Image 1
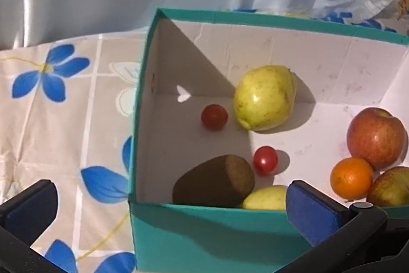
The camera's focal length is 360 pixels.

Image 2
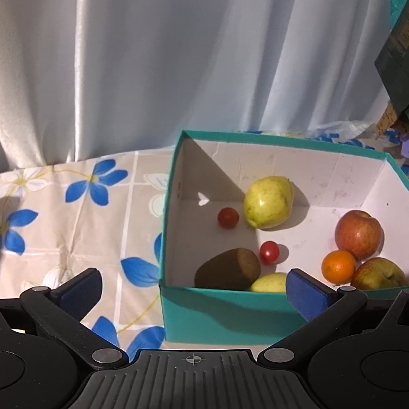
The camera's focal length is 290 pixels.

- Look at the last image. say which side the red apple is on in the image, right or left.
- Right
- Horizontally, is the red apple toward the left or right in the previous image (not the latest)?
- Right
